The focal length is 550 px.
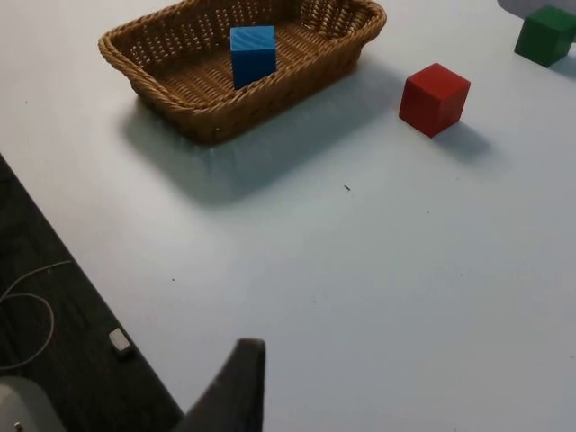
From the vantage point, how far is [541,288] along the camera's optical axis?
46.7cm

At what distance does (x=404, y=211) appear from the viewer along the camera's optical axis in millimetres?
528

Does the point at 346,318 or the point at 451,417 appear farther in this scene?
the point at 346,318

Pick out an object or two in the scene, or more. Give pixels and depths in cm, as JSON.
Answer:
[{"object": "blue cube", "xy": [253, 54], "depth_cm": 60.3}, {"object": "basket", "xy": [194, 121], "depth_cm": 53.8}]

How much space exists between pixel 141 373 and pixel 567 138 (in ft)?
3.50

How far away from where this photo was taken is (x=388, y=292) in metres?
0.47

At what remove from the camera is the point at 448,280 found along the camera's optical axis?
1.555 feet

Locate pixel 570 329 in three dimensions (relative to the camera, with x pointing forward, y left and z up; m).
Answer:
(0.440, -0.225, -0.078)

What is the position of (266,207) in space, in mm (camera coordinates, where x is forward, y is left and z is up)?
(530, 20, 24)

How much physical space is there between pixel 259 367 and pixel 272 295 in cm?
36.2

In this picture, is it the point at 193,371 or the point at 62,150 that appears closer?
the point at 193,371

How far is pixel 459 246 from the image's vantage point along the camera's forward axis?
50.0cm

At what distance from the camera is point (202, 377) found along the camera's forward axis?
412 mm

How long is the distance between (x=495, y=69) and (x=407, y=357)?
0.44 m

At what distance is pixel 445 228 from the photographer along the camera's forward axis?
51.5cm

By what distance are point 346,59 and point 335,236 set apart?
0.25 metres

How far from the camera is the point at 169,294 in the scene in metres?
0.46

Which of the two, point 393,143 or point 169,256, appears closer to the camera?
point 169,256
